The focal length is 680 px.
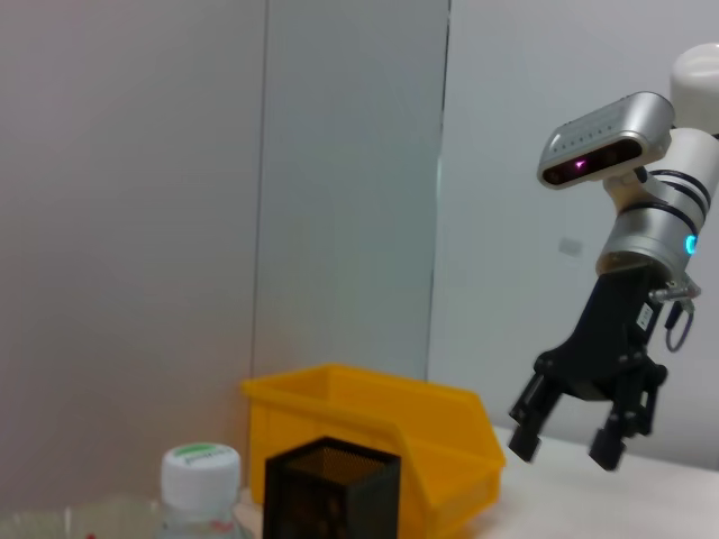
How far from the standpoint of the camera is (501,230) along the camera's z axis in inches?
39.16

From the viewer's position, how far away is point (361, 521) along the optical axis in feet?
1.469

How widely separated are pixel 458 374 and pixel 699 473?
0.336m

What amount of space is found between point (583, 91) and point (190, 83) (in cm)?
57.3

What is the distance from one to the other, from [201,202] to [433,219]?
45.7 centimetres

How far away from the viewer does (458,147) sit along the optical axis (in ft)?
3.353

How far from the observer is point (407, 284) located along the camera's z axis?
93.9cm

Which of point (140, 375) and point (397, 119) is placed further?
point (397, 119)

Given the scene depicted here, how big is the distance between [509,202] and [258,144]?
17.63 inches

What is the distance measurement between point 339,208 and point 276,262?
0.413ft

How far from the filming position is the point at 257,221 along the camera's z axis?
26.71 inches

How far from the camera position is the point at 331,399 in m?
0.747

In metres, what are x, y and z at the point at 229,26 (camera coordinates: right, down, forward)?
(-0.113, -0.227, 0.636)

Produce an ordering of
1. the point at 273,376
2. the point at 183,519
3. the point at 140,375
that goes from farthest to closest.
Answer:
the point at 273,376
the point at 140,375
the point at 183,519

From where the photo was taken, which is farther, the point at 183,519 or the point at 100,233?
the point at 100,233

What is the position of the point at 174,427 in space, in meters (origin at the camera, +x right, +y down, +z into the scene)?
(-0.157, 0.137, 0.608)

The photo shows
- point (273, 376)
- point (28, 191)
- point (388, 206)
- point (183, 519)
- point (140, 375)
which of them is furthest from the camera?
point (388, 206)

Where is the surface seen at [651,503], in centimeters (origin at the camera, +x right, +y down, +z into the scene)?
(33.3, 25.8, 77.0)

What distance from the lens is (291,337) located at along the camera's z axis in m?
0.734

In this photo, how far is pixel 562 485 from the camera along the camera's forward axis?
0.818m

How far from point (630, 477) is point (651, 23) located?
583 millimetres

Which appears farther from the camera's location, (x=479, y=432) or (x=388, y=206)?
(x=388, y=206)

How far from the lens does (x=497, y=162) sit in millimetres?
996
